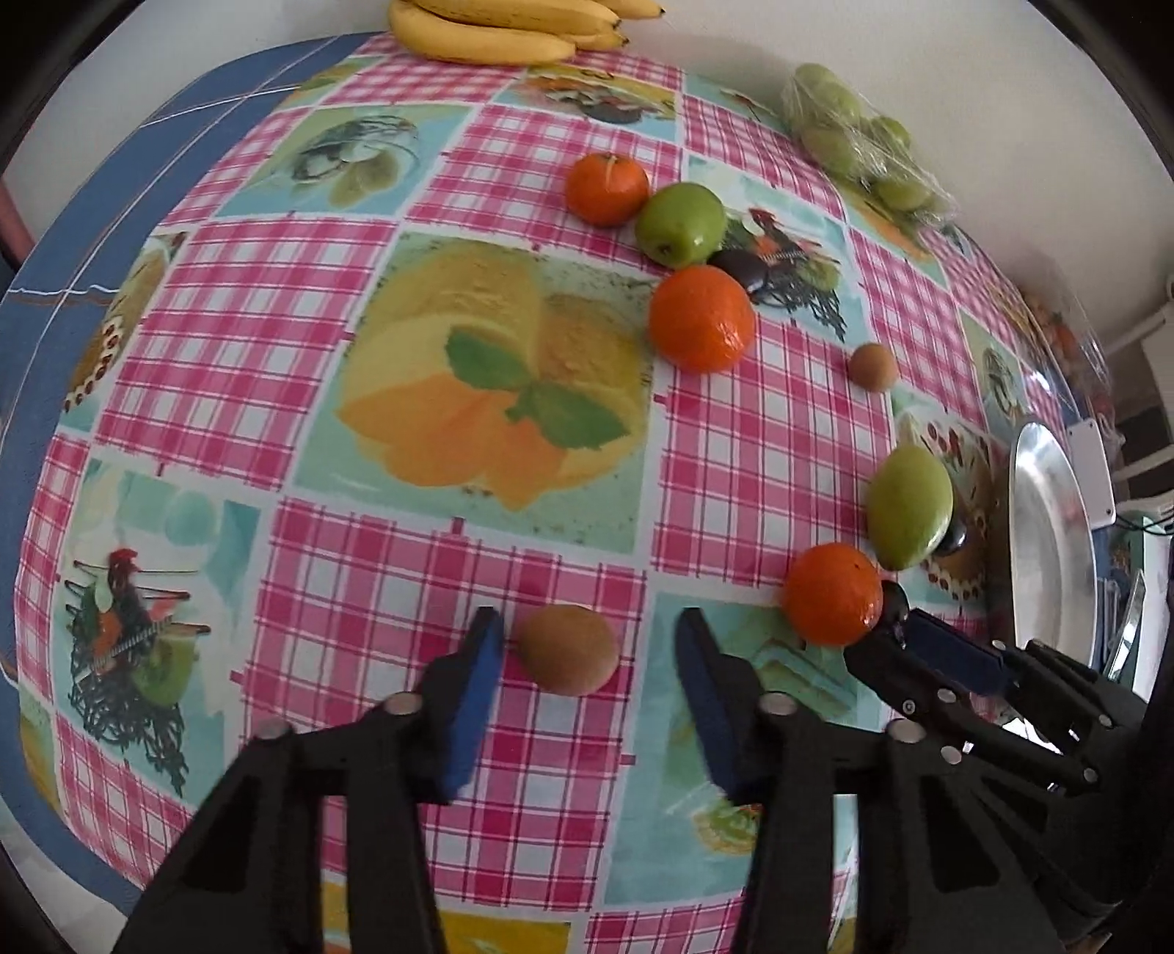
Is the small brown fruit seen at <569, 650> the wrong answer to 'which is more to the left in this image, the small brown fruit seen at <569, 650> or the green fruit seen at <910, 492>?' no
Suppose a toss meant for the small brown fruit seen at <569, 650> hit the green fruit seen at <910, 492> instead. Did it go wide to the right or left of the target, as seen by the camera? right
